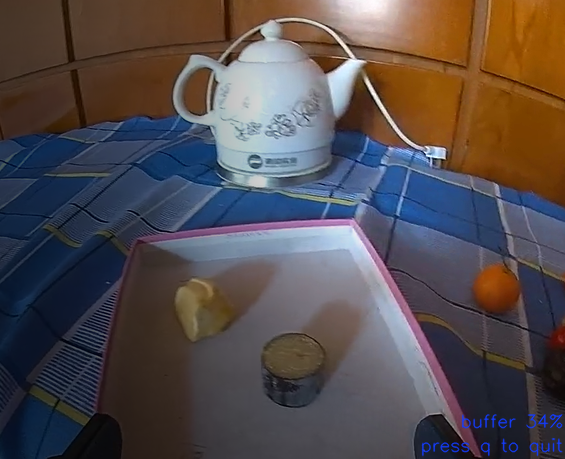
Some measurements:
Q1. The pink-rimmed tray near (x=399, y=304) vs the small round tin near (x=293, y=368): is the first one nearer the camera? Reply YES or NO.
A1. NO

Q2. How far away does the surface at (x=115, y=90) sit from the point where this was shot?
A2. 704 mm

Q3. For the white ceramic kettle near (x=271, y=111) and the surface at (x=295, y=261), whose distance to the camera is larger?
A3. the white ceramic kettle near (x=271, y=111)

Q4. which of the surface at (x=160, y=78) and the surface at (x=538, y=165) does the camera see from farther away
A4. the surface at (x=160, y=78)

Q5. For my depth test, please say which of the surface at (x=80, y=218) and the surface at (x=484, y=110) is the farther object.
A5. the surface at (x=484, y=110)

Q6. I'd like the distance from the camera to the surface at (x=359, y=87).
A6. 561 mm

